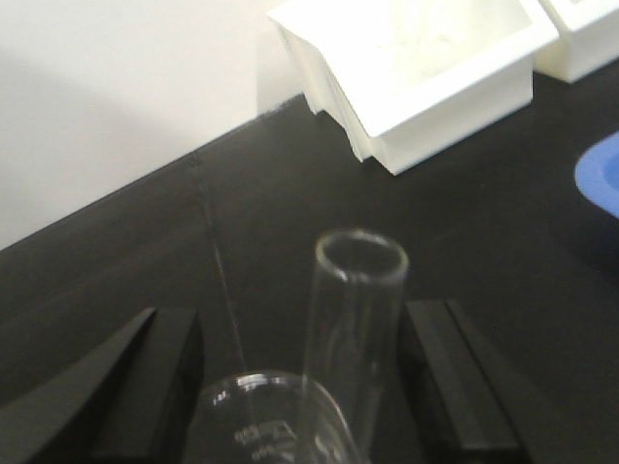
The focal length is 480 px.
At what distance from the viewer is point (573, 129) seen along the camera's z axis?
35.1 cm

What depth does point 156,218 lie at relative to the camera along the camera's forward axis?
1.679ft

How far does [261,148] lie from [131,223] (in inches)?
6.45

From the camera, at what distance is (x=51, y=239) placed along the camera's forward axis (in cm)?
58.1

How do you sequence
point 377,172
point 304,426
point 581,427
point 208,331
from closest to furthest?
1. point 304,426
2. point 581,427
3. point 208,331
4. point 377,172

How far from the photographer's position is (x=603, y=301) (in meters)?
0.25

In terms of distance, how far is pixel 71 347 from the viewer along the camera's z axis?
39.9cm

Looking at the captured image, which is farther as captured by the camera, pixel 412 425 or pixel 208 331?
pixel 208 331

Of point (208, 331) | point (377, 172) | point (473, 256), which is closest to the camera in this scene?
point (473, 256)

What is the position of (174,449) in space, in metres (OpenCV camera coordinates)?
(-0.023, 0.038, 0.085)

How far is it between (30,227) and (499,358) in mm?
642

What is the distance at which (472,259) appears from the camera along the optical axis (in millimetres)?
299

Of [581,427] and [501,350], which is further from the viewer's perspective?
[501,350]

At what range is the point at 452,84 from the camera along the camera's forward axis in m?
0.35

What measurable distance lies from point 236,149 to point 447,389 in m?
0.51

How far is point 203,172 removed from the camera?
551mm

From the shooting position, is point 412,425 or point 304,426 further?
point 412,425

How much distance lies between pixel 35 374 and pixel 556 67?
1.606ft

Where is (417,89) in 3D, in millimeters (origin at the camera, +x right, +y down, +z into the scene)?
(78, -103, 347)

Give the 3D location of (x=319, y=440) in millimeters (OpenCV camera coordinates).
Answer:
(3, 61, 145)

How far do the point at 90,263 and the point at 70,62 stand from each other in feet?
0.74

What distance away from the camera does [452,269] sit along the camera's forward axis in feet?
0.98

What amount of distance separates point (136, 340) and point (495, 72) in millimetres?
329
